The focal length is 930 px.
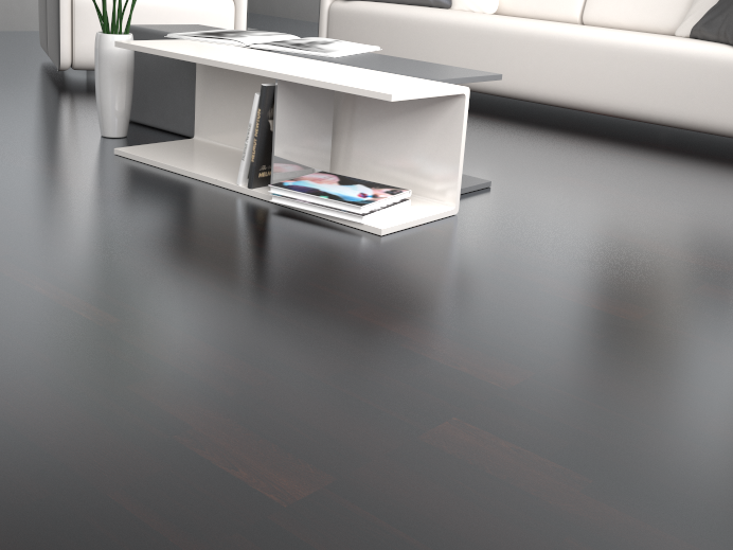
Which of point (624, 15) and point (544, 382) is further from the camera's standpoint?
point (624, 15)

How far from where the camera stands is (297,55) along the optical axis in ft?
8.34

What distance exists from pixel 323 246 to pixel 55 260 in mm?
522

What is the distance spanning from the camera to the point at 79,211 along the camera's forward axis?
2085mm

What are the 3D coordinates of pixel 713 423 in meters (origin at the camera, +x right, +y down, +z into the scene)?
(0.49, 0.21, 1.31)

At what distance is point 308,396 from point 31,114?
7.06 feet

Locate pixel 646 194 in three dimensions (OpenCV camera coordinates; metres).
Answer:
(0.80, -0.23, 2.61)

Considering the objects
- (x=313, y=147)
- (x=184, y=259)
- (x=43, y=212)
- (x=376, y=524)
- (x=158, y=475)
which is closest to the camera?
(x=376, y=524)

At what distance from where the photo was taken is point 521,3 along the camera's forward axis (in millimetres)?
4340

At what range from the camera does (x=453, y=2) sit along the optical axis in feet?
14.5

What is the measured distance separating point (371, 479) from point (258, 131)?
4.21 feet

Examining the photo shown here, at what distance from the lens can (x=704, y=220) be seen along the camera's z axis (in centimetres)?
238

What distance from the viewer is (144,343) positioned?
1450 millimetres

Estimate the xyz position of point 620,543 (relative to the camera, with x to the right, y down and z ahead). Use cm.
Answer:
(28, 29, 103)

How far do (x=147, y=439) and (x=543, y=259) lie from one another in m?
1.05

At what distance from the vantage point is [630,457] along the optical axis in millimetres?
1210

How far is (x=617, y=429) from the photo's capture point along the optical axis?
4.19 feet

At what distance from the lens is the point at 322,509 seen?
3.50 feet

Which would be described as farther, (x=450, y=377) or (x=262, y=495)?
(x=450, y=377)

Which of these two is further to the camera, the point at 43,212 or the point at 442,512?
the point at 43,212

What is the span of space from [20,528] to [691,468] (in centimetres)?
79

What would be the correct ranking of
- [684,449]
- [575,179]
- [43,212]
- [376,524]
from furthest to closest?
[575,179] > [43,212] > [684,449] > [376,524]

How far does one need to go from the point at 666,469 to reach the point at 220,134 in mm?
1881
